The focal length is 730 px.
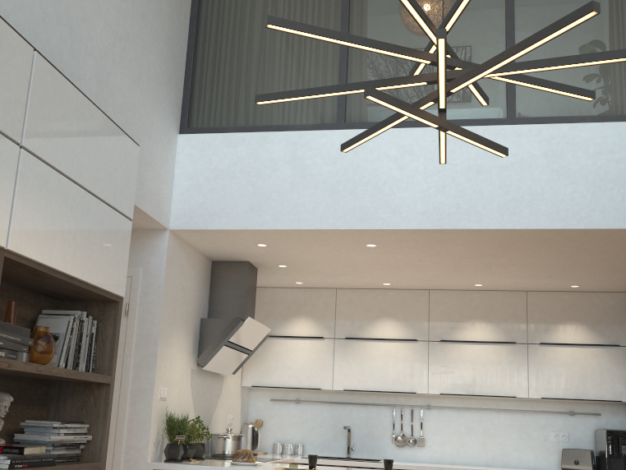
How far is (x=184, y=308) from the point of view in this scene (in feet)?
17.4

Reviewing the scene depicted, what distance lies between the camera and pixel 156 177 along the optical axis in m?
4.81

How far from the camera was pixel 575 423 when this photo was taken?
646 centimetres

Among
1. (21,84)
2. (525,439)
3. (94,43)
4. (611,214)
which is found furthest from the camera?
(525,439)

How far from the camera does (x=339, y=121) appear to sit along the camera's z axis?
16.5ft

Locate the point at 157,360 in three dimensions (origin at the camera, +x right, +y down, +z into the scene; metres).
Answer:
(-1.03, 0.83, 4.79)

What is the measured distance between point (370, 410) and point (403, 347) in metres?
0.72

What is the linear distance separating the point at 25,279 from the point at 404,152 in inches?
105

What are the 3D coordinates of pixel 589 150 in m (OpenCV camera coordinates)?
(1.75, -0.53, 4.65)

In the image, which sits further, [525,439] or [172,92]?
[525,439]

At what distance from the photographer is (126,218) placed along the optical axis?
355 cm

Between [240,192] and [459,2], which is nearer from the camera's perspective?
[459,2]

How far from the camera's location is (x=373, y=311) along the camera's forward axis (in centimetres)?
672

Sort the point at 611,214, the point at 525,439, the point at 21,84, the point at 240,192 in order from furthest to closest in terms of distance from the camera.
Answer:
the point at 525,439 > the point at 240,192 > the point at 611,214 > the point at 21,84

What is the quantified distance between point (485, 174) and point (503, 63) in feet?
9.35

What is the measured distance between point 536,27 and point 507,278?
2080mm

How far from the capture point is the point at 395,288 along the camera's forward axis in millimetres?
6728

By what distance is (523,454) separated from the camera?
6.47m

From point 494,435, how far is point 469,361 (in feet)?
2.46

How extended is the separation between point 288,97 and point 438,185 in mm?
2604

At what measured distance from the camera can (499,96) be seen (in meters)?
4.89

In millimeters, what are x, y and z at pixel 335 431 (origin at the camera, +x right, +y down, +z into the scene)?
(213, 1854, 6804)

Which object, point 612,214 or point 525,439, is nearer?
point 612,214
